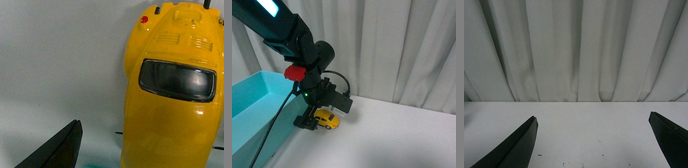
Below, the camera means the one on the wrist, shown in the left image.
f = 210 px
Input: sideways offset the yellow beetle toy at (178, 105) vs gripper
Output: 0.3 cm to the right
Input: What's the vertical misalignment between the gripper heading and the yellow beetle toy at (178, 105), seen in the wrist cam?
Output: 2.3 cm up
